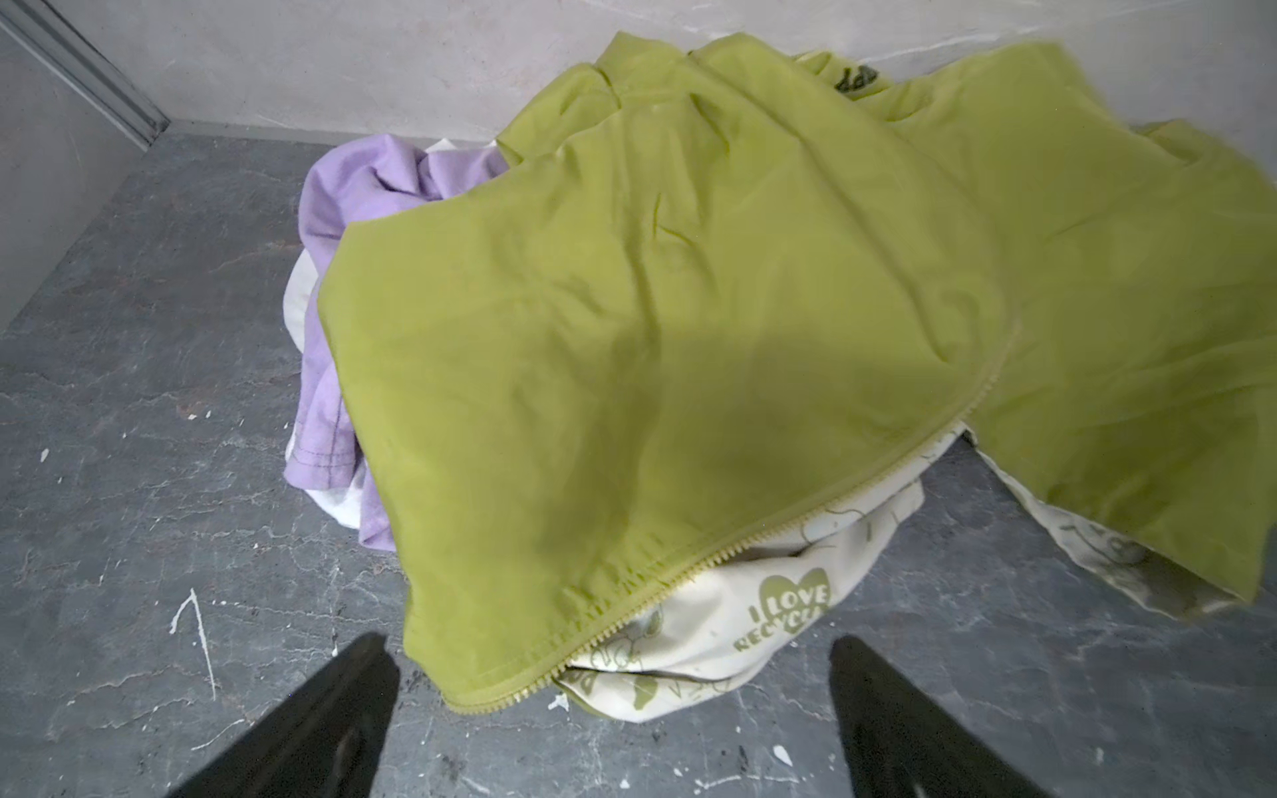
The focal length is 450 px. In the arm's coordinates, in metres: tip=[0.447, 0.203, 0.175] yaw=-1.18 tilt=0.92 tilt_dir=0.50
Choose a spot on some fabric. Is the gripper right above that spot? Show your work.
Fabric: pixel (720, 320)
Where the gripper would land: (646, 637)
Error right in the image ≈ 0.046 m
Error up in the image ≈ 0.132 m
Image right, in the arm's axes = (cos(yaw), sin(yaw)) = (cos(-1.18), sin(-1.18)) = (0.381, -0.925)
Image up, in the arm's axes = (-sin(yaw), cos(yaw)) = (0.925, 0.381)
Move = error right × image right + error up × image up = 0.046 × (0.381, -0.925) + 0.132 × (0.925, 0.381) = (0.140, 0.008) m
Goal = tip + move = (0.447, 0.203) + (0.140, 0.008) = (0.587, 0.211) m
Length of the move = √(0.140² + 0.008²) = 0.140 m
Lined up (within 0.02 m)? 0.140 ≥ 0.02, so no
